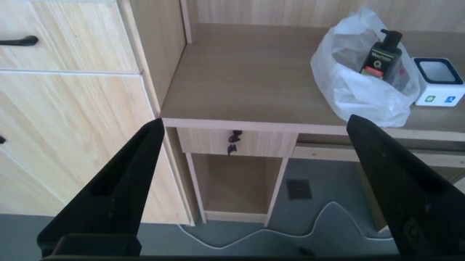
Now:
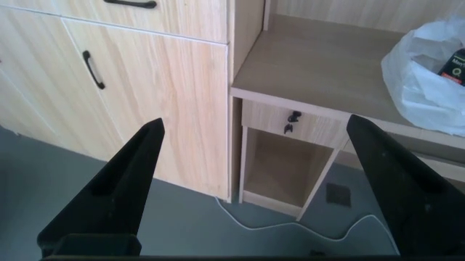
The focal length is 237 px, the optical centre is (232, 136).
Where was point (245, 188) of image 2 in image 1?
[205, 209]
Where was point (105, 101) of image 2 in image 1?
[12, 154]
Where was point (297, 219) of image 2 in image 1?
[265, 225]
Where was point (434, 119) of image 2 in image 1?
[368, 117]
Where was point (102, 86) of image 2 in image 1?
[2, 140]
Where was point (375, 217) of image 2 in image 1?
[337, 203]
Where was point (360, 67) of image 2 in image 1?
[291, 70]
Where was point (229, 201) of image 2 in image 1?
[192, 225]
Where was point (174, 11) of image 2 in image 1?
[64, 46]
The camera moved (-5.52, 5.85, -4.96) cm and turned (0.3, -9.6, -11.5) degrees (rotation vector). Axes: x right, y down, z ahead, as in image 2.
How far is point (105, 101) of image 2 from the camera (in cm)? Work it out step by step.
In image 1: (12, 154)
Lens distortion: small
Corrected for the turn = (12, 154) rotated by (-0.3, 9.6, 11.5) degrees = (77, 118)
Parallax in x = 77 − 105 = -28 px
Pixels from centre = 77 − 232 = -155 px
Depth = (focal length × move right − pixels from centre × move ahead) ÷ parallax = (237 × (-5.52) − (-155) × (-4.96)) ÷ (-28) = (-1308.24 − 768.8) ÷ (-28) = -2077.04 ÷ (-28) = 74.2 cm
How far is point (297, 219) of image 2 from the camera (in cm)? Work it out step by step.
In image 1: (265, 225)
Lens distortion: small
Corrected for the turn = (265, 225) rotated by (-0.3, 9.6, 11.5) degrees = (287, 238)
Parallax in y = 238 − 219 = 19 px
Pixels from centre = 238 − 136 = 102 px
Depth = (focal length × move down − pixels from centre × move ahead) ÷ parallax = (237 × 5.85 − 102 × (-4.96)) ÷ 19 = (1386.45 − (-505.92)) ÷ 19 = 1892.37 ÷ 19 = 99.6 cm
